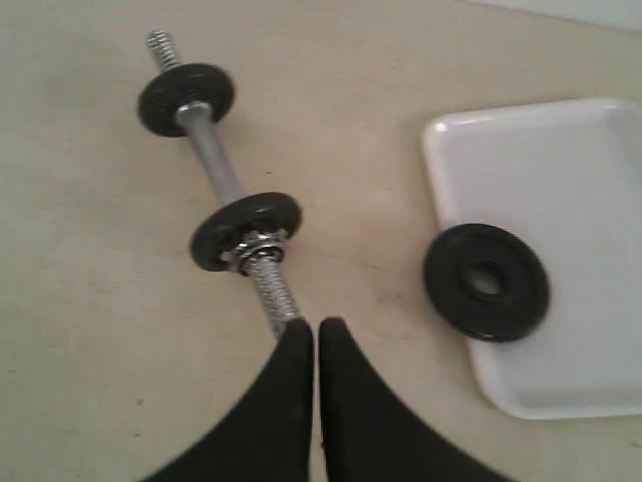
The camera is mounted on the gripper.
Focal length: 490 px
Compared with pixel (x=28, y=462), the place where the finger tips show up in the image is higher.
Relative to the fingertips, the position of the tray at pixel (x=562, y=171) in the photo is higher.
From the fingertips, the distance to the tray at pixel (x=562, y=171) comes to 39.4 cm.
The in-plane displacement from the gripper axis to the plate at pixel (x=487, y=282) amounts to 13.1 cm to the right and 10.5 cm down.
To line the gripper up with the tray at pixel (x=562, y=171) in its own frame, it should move 22.0 cm to the right and 4.2 cm down.
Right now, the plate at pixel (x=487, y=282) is 28.9 cm from the gripper tips.
